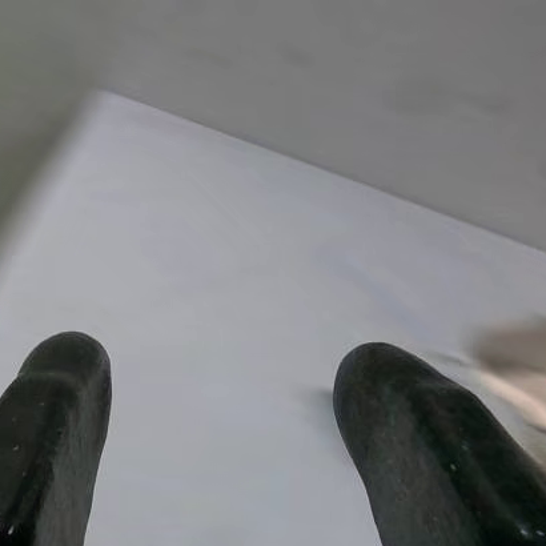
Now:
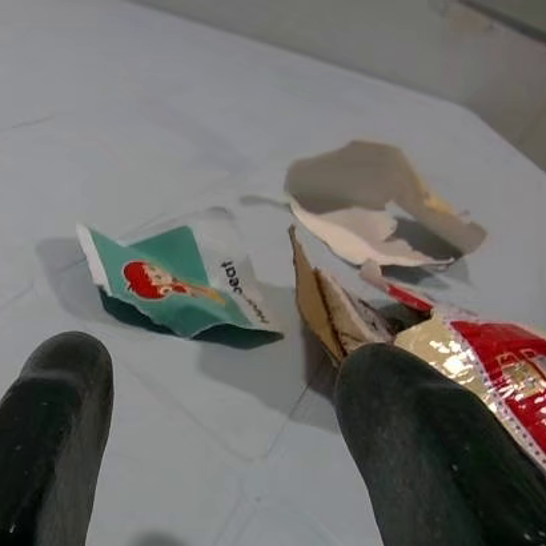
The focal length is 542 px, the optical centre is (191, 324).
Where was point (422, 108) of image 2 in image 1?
[533, 261]
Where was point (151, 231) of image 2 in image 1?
hidden
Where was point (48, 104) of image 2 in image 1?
[256, 253]
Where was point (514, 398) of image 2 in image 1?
out of view
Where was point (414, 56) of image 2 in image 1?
[524, 213]
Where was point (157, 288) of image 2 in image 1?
hidden
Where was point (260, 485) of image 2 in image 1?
out of view
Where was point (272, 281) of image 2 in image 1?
hidden
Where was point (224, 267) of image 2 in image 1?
hidden
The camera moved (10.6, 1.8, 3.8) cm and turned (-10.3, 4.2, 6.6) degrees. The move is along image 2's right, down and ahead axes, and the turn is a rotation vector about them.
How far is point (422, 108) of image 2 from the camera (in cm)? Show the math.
Match in image 1: (533, 261)
Lens distortion: small
Without the rotation = (533, 261) rotated by (10.3, -4.2, -6.6) degrees = (478, 127)
Shift in x = 478 - 422 = 56 px
Pixels from centre = 478 - 191 = 287 px
Depth = (focal length × move right - pixels from centre × move ahead) / shift = (542 × 10.6 - 287 × 3.8) / 56 = (5745.2 - 1090.6) / 56 = 4654.6 / 56 = 83.1 cm
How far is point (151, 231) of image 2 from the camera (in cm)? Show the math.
Match in image 1: hidden, so can't triangulate
Estimated depth ≈ 28.8 cm
